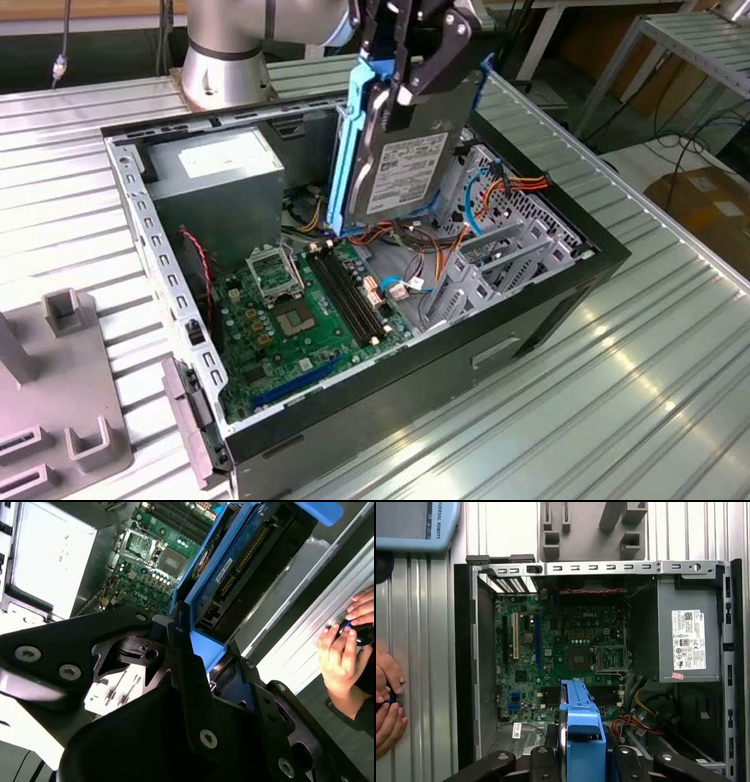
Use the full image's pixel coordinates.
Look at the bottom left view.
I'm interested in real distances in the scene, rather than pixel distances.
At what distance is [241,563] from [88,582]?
0.855 ft

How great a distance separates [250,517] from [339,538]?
18.2 cm

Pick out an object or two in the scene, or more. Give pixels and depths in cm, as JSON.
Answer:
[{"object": "disk", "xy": [234, 563], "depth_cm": 12.4}]

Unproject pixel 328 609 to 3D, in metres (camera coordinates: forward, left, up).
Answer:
(0.469, -0.290, 0.065)

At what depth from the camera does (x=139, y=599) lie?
1.458ft

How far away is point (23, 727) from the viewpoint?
0.065 meters

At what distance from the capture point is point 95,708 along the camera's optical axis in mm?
633

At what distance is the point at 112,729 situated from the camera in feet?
0.206

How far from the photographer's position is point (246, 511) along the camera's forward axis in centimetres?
12.8

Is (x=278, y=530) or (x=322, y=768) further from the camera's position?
(x=278, y=530)

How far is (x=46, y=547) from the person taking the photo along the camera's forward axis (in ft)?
0.866

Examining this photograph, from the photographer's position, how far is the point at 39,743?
6.5 cm

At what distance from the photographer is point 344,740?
185.8 centimetres

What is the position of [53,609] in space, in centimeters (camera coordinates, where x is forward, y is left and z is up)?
(30.4, 17.5, 4.2)

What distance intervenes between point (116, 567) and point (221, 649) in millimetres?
343

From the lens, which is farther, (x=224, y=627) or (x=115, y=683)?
(x=115, y=683)

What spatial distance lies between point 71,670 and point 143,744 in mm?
30

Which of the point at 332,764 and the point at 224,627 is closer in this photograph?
the point at 332,764
